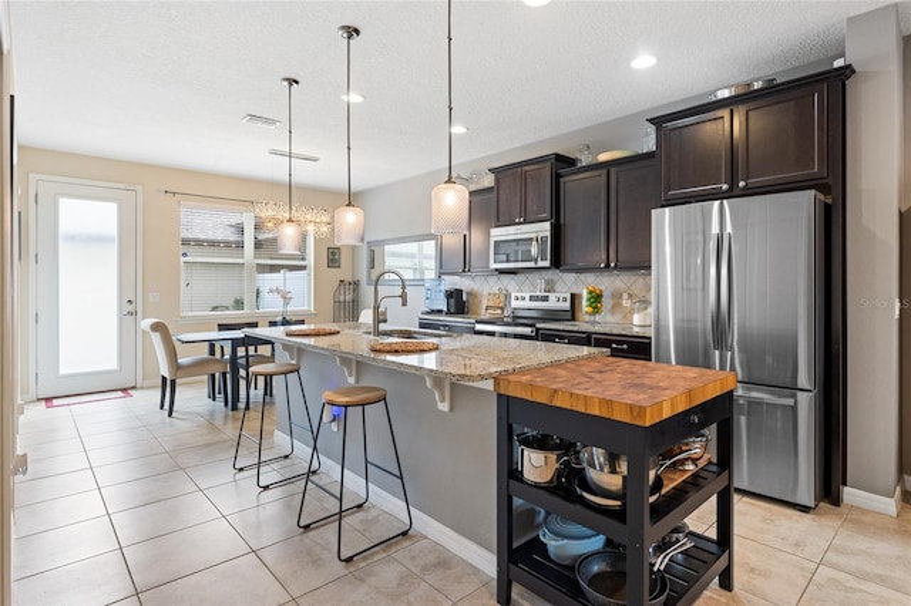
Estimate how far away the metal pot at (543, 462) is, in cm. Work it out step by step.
Edges: (515, 449), (571, 449)
True span ≈ 20.8 cm
Span in pixels = 571 - 515 = 56 px
Focal length ≈ 470 px
Depth = focal length · true span / span in pixels = 470 · 20.8 / 56 = 174.6 cm
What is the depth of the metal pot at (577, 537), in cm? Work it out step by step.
Edges: (543, 522), (603, 548)
True span ≈ 26.6 cm
Span in pixels = √((603 - 543)² + (548 - 522)²) = 65 px
Depth = focal length · true span / span in pixels = 470 · 26.6 / 65 = 192.3 cm
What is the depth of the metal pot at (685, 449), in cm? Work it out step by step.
Edges: (658, 470), (710, 440)
True span ≈ 23.0 cm
Span in pixels = √((710 - 658)² + (470 - 440)²) = 60 px
Depth = focal length · true span / span in pixels = 470 · 23.0 / 60 = 180.2 cm
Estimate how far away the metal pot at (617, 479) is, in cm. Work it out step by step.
Edges: (581, 452), (700, 453)
True span ≈ 40.3 cm
Span in pixels = √((700 - 581)² + (453 - 452)²) = 119 px
Depth = focal length · true span / span in pixels = 470 · 40.3 / 119 = 159.2 cm
